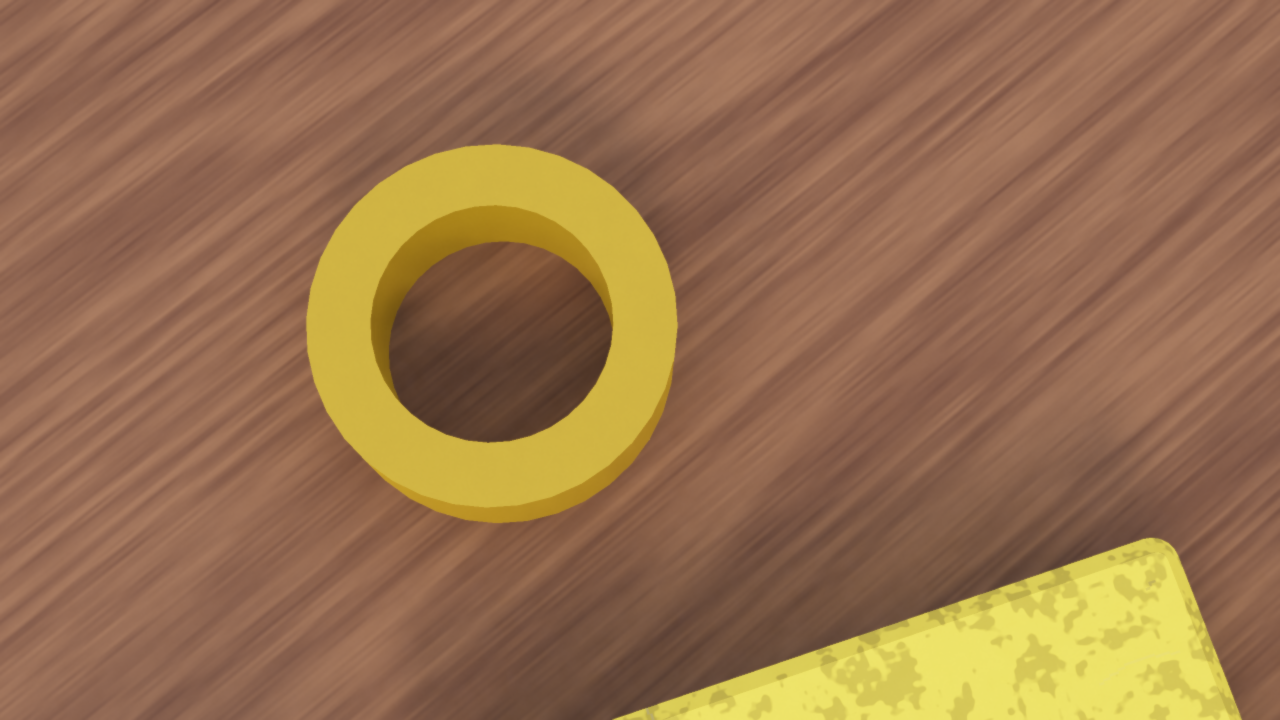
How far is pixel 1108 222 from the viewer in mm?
270

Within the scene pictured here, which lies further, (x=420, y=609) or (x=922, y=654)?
(x=420, y=609)

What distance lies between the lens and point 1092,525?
0.262 m

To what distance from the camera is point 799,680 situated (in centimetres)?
23.1

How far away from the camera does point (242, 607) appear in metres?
0.259

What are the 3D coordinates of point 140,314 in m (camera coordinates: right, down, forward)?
(-0.071, -0.006, 0.267)

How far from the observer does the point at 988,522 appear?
0.262 m

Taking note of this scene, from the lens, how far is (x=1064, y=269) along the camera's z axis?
0.269 metres

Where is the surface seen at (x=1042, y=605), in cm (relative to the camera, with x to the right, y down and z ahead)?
(5.0, 3.0, 23.3)

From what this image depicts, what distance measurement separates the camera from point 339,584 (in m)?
0.260

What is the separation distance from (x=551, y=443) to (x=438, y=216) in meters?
0.034

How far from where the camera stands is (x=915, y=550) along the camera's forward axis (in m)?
0.261

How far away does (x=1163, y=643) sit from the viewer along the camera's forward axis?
23.2cm

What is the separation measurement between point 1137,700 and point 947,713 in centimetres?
2.3

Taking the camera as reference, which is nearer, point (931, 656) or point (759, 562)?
point (931, 656)

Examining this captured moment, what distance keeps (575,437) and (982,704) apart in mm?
61

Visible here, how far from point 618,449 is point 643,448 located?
0.020 m

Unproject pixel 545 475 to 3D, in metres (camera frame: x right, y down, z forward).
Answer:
(-0.012, 0.015, 0.244)

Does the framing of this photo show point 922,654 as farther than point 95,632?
No

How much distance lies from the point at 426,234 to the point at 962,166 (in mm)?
78

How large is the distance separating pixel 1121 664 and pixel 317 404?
0.114 metres
